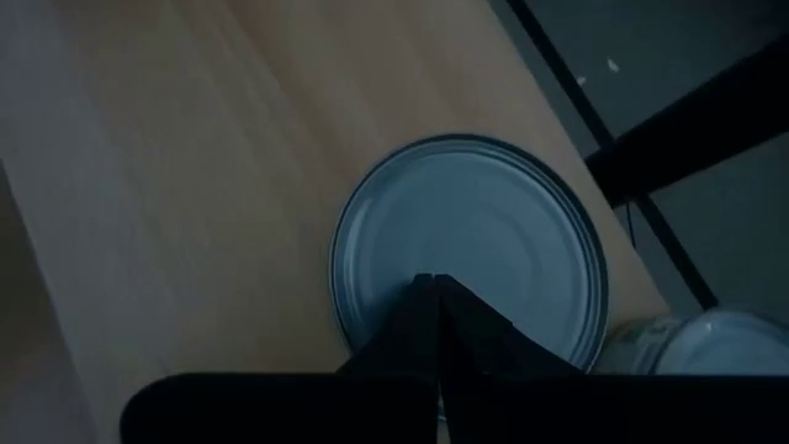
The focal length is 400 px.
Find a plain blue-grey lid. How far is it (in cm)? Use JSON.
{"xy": [492, 233], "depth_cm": 13.9}
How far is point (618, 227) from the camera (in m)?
0.166
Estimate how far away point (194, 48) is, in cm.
14.9
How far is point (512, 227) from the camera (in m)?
0.140
